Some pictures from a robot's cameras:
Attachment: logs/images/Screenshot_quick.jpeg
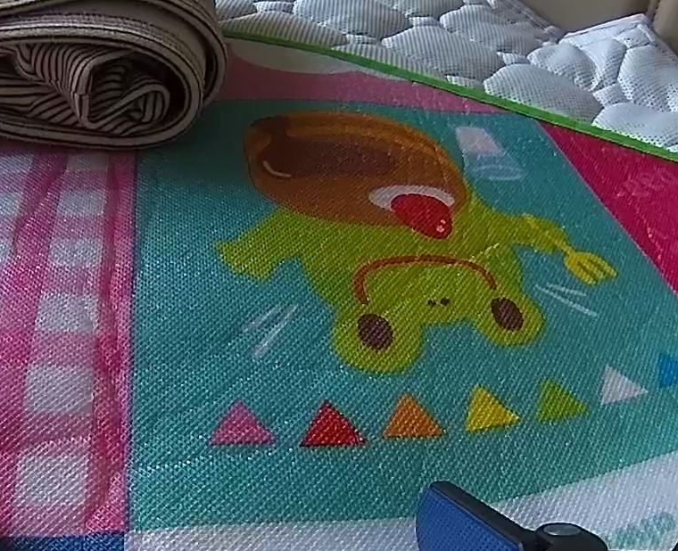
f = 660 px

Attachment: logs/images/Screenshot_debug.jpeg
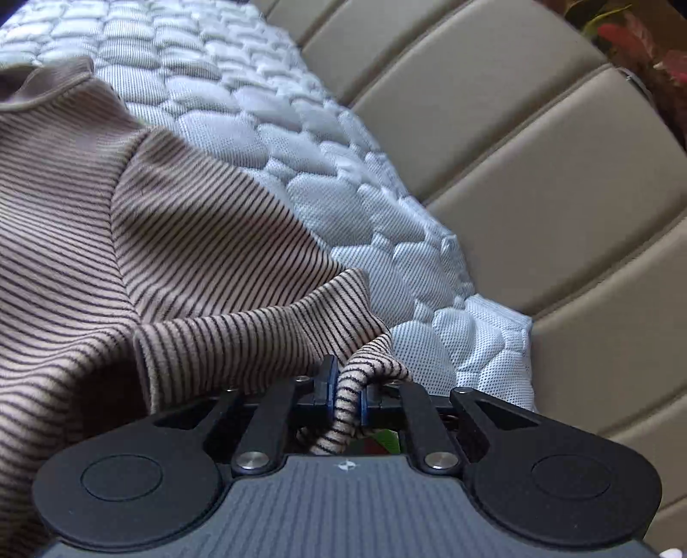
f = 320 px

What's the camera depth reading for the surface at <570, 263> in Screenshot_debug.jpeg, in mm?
Approximately 274 millimeters.
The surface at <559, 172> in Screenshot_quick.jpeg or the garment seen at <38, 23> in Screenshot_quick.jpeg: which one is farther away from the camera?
The surface at <559, 172> in Screenshot_quick.jpeg, I'd say.
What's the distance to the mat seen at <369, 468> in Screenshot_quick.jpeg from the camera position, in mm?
Looks like 160 millimeters.
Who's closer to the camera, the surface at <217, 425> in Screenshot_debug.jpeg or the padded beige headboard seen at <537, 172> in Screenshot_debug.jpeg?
Should be the surface at <217, 425> in Screenshot_debug.jpeg.
